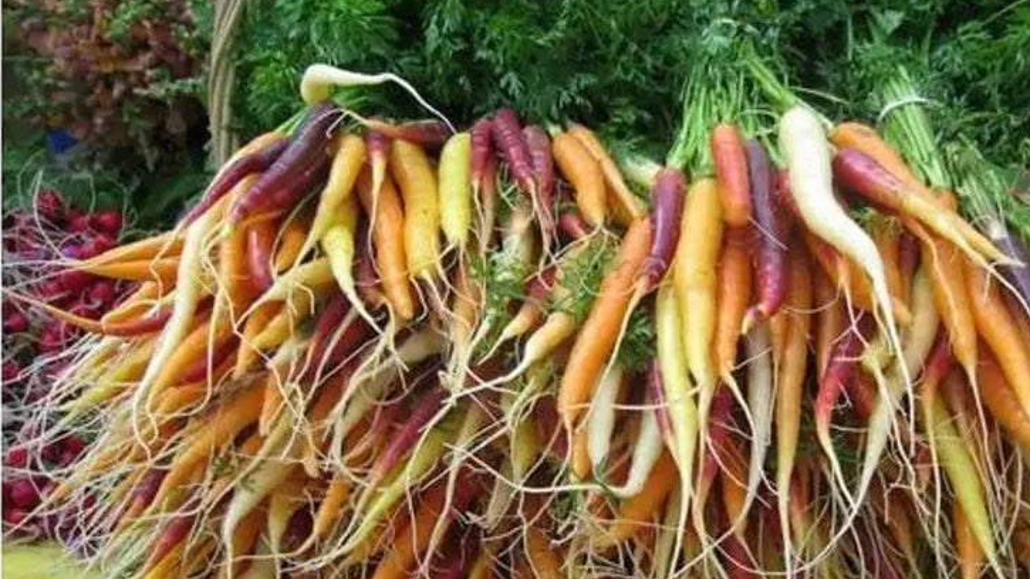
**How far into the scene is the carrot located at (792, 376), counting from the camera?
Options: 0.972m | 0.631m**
0.972m

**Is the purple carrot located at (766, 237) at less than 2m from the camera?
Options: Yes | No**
Yes

